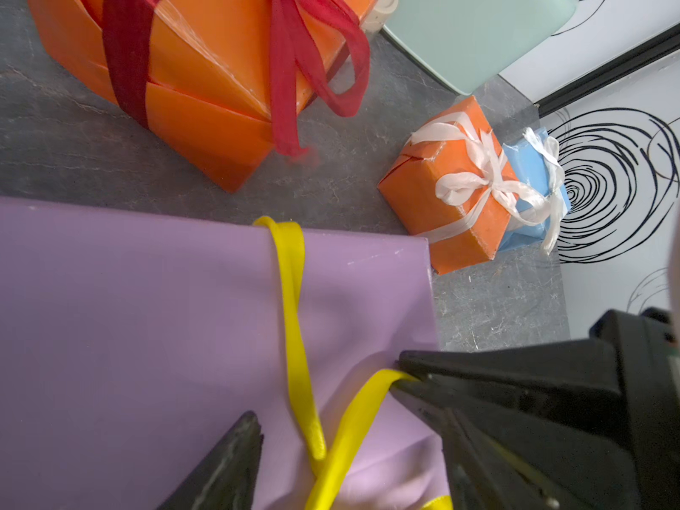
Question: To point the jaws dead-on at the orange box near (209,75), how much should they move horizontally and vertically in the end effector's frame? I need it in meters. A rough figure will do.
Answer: Left 0.07 m and up 0.10 m.

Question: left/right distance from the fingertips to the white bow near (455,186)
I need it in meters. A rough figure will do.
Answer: Right 0.10 m.

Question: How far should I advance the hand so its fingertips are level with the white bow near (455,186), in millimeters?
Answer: 215 mm.

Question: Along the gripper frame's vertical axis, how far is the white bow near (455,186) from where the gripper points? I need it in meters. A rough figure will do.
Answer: Up 0.02 m.

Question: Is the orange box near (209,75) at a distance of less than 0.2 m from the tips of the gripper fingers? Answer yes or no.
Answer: Yes.

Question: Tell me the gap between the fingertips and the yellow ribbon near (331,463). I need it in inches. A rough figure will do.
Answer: 1 in.

